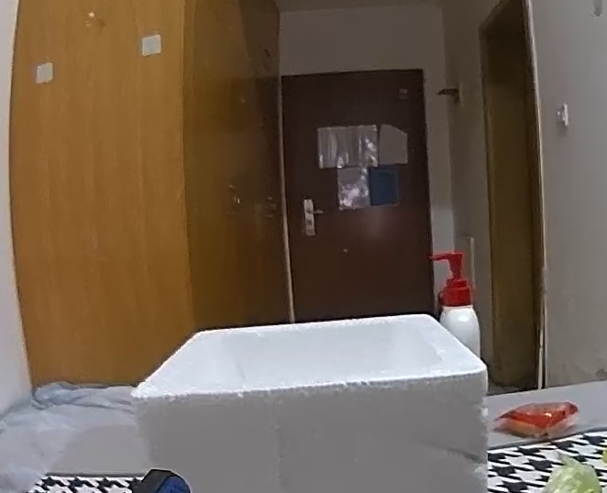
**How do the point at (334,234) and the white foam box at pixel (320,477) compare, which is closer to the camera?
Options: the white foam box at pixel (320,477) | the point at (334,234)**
the white foam box at pixel (320,477)

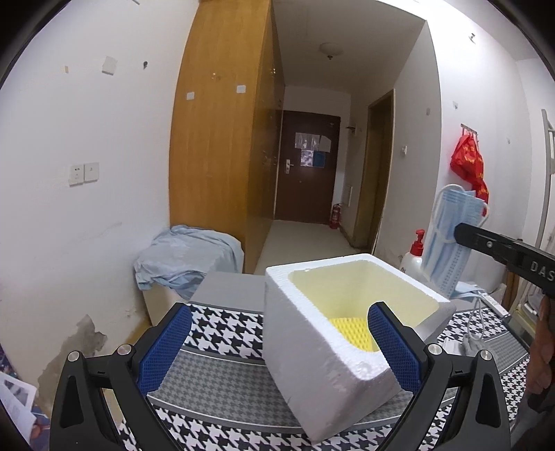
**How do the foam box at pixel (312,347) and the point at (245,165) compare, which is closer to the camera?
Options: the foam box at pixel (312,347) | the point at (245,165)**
the foam box at pixel (312,347)

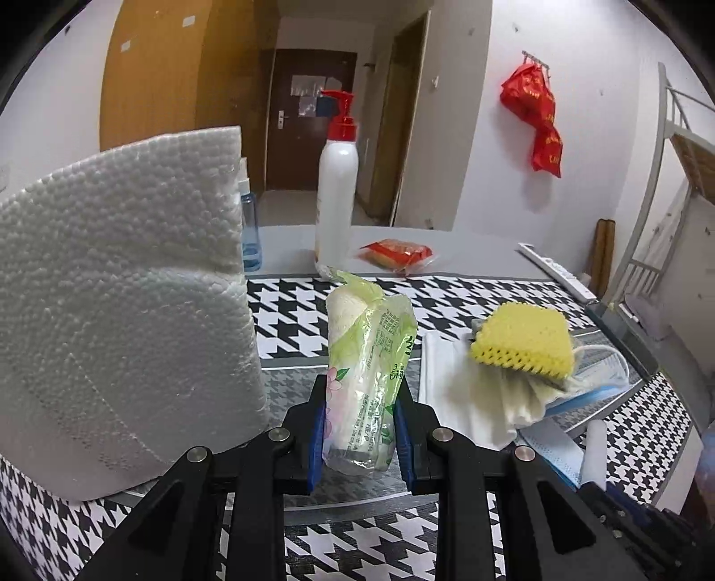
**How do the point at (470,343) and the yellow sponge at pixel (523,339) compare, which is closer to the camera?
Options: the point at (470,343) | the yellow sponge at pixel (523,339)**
the yellow sponge at pixel (523,339)

